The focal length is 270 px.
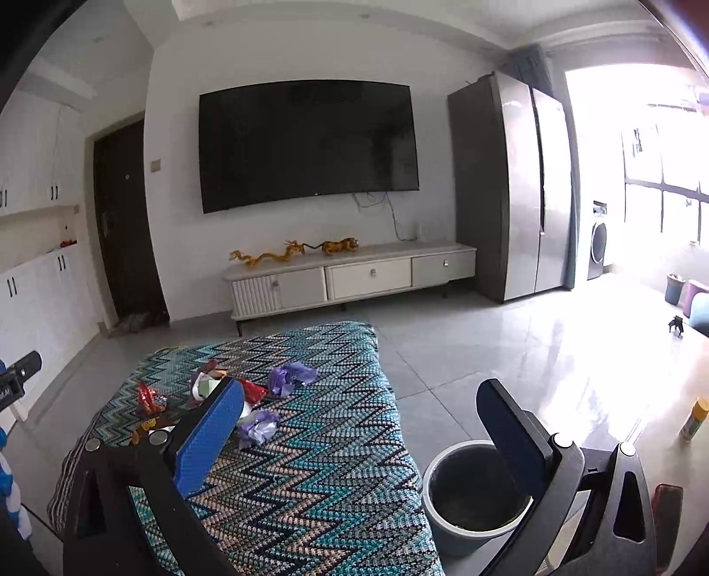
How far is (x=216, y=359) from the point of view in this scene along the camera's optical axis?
548 millimetres

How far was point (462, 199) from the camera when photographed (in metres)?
1.988

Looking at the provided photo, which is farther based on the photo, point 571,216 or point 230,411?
point 571,216

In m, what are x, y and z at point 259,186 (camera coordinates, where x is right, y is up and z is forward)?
(-0.649, 0.740, 1.569)

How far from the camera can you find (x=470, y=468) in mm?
514

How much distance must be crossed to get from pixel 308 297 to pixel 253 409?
1.308 m

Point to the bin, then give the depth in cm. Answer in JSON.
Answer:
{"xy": [477, 496], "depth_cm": 50.5}

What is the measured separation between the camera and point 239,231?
1.655 metres

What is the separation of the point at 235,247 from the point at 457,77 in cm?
228.9

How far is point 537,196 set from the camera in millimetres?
1595

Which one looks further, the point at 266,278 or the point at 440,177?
the point at 440,177

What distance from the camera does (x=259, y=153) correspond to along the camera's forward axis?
4.873 ft

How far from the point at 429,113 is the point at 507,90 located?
692 millimetres

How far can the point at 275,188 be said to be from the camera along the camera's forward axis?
1609 millimetres

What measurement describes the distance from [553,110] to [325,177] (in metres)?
1.986

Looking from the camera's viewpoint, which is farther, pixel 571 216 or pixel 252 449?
pixel 571 216

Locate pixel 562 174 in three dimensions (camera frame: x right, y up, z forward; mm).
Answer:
(1662, 1047, 1609)

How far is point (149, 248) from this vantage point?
177.0cm
